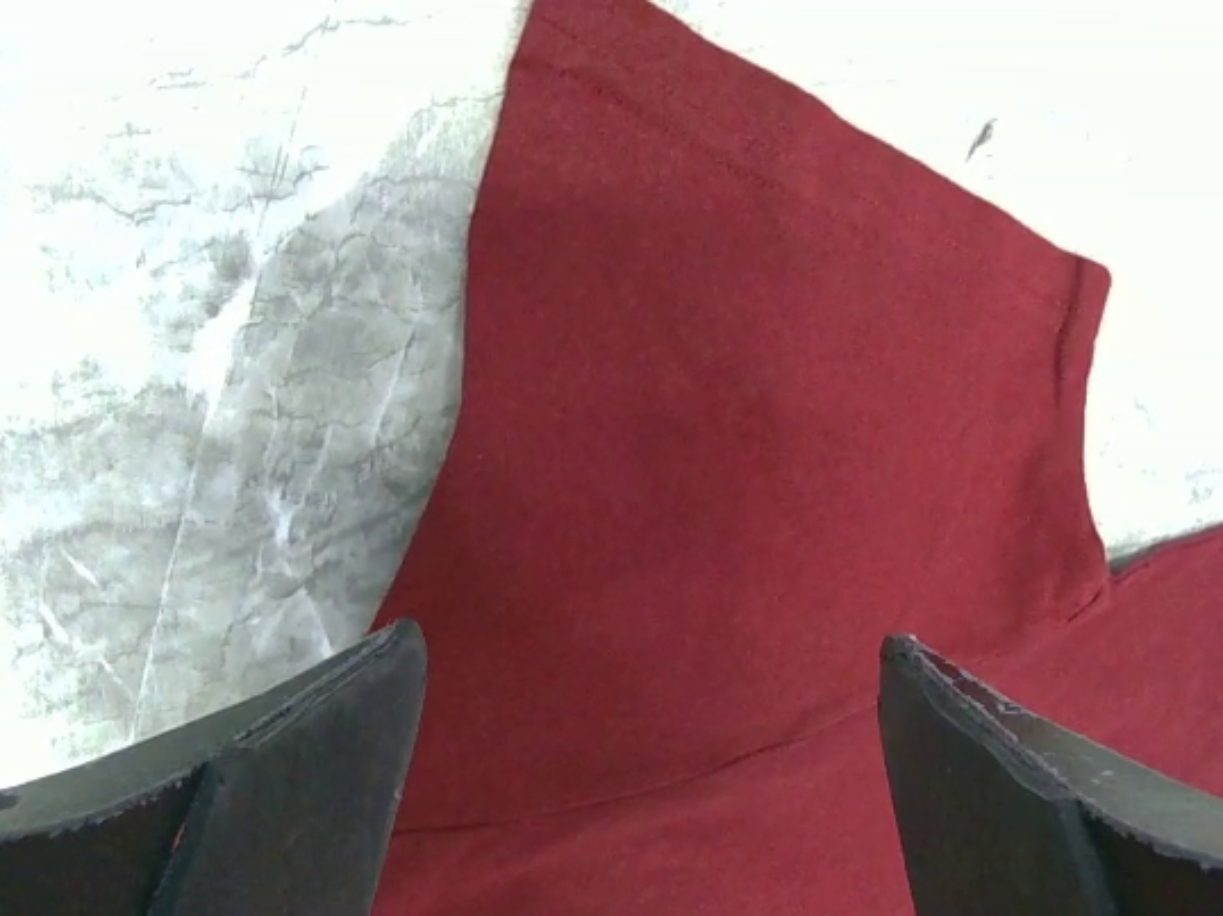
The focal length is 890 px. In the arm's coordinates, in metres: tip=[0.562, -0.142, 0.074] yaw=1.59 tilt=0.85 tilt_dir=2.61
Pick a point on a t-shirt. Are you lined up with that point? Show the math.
T-shirt: at (769, 432)
Spot straight below the gripper: (533, 589)
Error right in the image ≈ 0.060 m
Error up in the image ≈ 0.033 m
Image right, in the arm's axes = (cos(yaw), sin(yaw)) = (cos(1.59), sin(1.59)) = (-0.019, 1.000)
Image up, in the arm's axes = (-sin(yaw), cos(yaw)) = (-1.000, -0.019)
Move = error right × image right + error up × image up = 0.060 × (-0.019, 1.000) + 0.033 × (-1.000, -0.019) = (-0.034, 0.059) m
Goal = tip + move = (0.562, -0.142) + (-0.034, 0.059) = (0.528, -0.083) m
Distance to move = √((-0.034)² + 0.059²) = 0.068 m
Lined up (within 0.02 m)? 0.068 ≥ 0.02, so no
